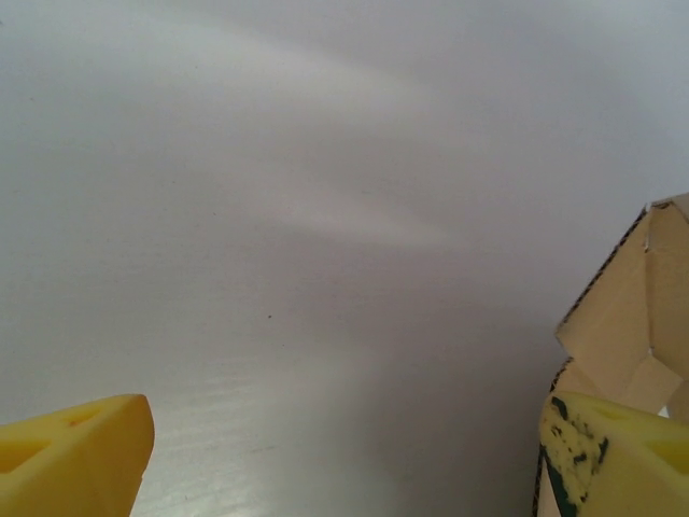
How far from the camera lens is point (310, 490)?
140 mm

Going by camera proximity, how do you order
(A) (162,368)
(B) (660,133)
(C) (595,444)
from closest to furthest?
(C) (595,444) → (A) (162,368) → (B) (660,133)

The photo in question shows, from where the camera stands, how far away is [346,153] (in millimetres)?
155

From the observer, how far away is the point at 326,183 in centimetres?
15.0

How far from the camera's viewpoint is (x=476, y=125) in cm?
19.0

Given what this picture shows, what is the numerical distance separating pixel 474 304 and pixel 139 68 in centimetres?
15.1

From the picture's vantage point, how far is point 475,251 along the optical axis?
0.184 meters

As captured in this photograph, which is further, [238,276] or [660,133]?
[660,133]

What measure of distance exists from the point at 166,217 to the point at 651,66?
12.47 inches

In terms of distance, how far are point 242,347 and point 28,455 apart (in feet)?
0.222

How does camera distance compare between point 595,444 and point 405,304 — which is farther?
point 405,304

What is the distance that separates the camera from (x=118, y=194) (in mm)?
118

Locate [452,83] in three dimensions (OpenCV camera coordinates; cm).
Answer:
(4.9, -7.7, 18.4)

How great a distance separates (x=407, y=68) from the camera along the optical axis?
0.172 m

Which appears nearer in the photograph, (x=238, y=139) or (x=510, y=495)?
(x=238, y=139)

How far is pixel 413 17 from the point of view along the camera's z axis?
0.175 metres

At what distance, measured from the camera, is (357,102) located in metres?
0.159

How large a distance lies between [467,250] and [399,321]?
4.7 centimetres

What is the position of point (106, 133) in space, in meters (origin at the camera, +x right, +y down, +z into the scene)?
(-0.066, -0.035, 0.117)

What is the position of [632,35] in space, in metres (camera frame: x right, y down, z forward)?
(0.184, -0.141, 0.263)

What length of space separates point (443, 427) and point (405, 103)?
131mm

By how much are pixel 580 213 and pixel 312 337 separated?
16.8 centimetres

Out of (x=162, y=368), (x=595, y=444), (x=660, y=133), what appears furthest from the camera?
(x=660, y=133)
